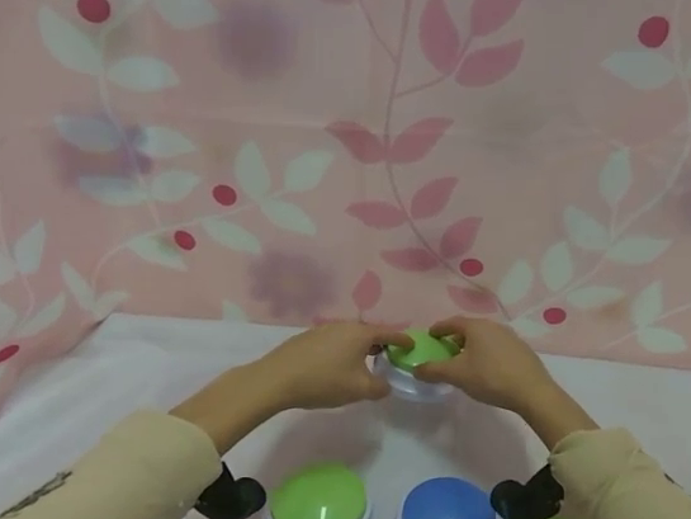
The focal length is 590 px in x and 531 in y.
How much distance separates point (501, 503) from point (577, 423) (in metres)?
0.079

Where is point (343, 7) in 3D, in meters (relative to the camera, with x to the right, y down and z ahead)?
(0.000, -0.220, 0.482)

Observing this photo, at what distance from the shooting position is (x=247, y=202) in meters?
0.609

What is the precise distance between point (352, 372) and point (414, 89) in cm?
26.6

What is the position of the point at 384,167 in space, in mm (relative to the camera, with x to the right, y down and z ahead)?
(36, -94, 551)

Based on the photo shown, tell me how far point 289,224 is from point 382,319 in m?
0.152

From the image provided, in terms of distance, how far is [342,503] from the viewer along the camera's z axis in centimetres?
46.0

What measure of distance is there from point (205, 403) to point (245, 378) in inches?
1.18

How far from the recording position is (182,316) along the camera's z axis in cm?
69.8

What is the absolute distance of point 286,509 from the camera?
18.25 inches

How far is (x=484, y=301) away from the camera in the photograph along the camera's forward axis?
24.28 inches

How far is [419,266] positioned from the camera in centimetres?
60.8

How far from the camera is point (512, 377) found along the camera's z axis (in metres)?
0.409

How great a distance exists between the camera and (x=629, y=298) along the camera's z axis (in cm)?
58.4

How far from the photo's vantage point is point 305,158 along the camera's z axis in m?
0.565

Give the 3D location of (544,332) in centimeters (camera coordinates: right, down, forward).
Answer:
(21.8, 8.8, 62.4)

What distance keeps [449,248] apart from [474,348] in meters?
0.162
